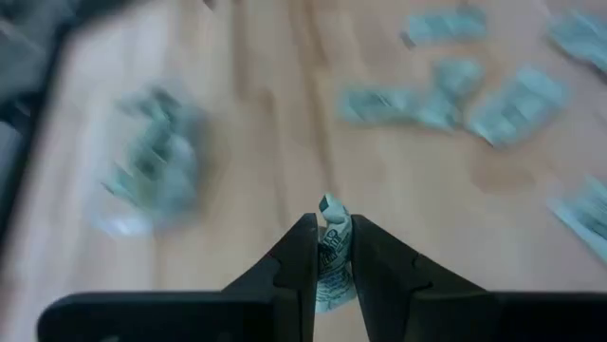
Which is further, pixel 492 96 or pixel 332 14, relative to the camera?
pixel 332 14

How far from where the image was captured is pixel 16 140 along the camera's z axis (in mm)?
410

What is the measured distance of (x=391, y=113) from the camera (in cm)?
22.7

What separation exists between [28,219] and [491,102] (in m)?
0.487

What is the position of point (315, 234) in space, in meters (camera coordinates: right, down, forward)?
(0.003, 0.017, 0.088)

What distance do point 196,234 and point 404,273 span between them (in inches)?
9.01

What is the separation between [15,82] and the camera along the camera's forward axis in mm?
442

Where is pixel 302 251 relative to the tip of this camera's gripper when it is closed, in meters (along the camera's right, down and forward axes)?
(-0.011, 0.000, -0.034)

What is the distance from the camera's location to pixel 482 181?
192 millimetres

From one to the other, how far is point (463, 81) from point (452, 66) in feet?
0.053

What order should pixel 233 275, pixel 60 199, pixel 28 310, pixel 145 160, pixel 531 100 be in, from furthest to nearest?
pixel 60 199 > pixel 28 310 > pixel 145 160 > pixel 233 275 > pixel 531 100

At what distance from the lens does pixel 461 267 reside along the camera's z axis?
180 millimetres

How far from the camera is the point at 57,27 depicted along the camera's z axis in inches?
19.46

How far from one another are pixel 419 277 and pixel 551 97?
0.195 m

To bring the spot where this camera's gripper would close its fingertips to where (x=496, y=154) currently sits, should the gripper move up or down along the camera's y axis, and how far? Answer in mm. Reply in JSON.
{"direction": "up", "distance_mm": 31}

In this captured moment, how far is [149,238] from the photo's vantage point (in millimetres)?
278

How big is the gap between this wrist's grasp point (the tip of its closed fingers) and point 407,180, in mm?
118

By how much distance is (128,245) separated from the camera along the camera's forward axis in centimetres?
28.5

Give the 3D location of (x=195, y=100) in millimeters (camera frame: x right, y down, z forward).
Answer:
(-117, -78, 324)

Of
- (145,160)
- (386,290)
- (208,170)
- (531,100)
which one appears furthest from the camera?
(208,170)

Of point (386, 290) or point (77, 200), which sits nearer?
point (386, 290)

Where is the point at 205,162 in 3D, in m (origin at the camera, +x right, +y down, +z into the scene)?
(-0.094, -0.010, 0.286)

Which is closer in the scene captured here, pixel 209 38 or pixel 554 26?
pixel 554 26

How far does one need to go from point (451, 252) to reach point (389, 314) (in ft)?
0.445

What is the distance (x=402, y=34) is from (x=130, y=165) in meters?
0.252

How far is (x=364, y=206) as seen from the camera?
0.705 feet

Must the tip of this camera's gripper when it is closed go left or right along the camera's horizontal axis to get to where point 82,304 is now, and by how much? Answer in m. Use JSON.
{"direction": "left", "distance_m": 0.036}
